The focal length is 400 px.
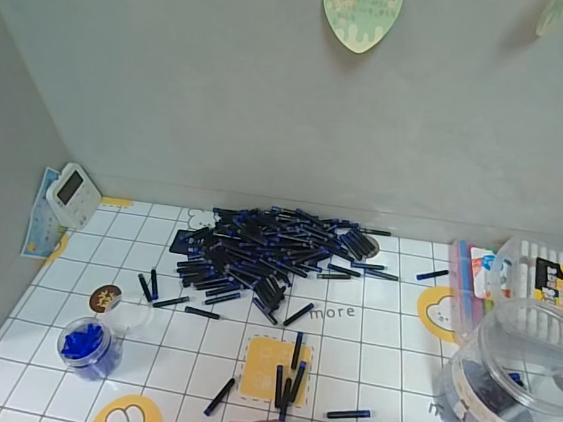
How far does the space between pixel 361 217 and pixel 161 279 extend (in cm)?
30.4

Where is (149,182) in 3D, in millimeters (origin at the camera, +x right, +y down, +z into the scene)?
(-206, -44, 632)

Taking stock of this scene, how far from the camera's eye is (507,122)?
453 mm

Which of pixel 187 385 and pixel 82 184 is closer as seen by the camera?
pixel 187 385

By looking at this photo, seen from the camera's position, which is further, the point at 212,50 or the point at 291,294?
the point at 291,294

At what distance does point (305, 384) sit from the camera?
46.6cm

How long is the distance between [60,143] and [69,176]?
4.9 cm

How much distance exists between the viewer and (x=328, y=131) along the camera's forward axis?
1.598 feet

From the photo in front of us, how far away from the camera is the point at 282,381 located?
0.47 metres

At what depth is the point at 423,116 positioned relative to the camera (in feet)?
1.51

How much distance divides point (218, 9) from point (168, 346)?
0.39 m

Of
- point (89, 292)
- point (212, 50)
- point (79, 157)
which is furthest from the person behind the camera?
point (79, 157)

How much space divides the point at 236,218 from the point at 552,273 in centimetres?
42.4

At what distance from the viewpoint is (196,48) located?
0.46 meters

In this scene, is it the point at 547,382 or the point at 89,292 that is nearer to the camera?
the point at 547,382

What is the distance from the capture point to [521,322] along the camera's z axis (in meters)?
0.47

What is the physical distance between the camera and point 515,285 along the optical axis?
0.51 meters

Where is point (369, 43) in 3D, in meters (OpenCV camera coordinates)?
(0.083, -0.157, 0.380)

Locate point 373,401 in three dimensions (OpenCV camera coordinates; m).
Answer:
(0.104, 0.215, 0.456)

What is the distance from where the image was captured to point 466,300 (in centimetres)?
52.1

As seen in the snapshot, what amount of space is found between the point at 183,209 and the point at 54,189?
0.18 metres

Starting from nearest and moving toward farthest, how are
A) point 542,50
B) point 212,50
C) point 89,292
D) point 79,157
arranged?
point 542,50, point 212,50, point 89,292, point 79,157

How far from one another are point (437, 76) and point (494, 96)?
0.07 m
